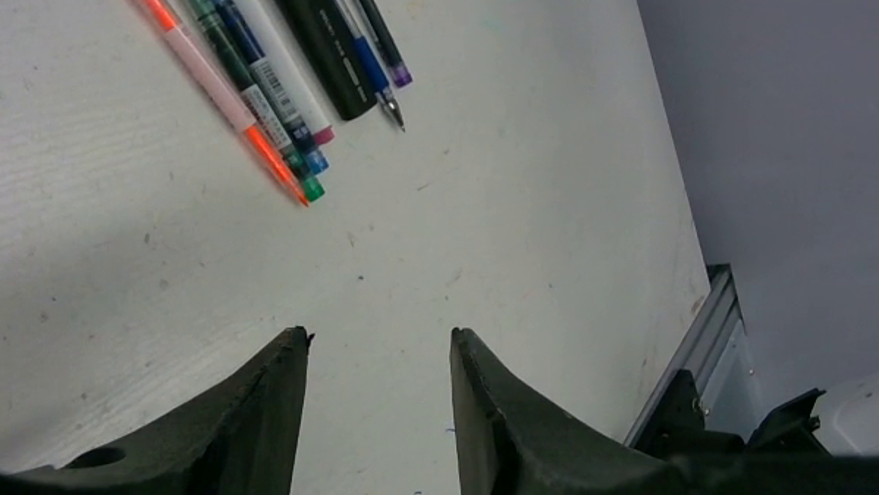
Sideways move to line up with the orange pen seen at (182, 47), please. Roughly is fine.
To be in line with the orange pen seen at (182, 47), the fingertips should slide 9 centimetres to the left.
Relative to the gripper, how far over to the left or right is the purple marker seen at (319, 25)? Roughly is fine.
Measured left/right from the fingertips, the purple marker seen at (319, 25) sits 4 centimetres to the left.
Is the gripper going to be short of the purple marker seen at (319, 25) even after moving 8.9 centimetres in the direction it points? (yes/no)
yes
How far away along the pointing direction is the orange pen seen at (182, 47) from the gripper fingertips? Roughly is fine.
The fingertips would draw even with the orange pen seen at (182, 47) after a forward move of 13 centimetres.
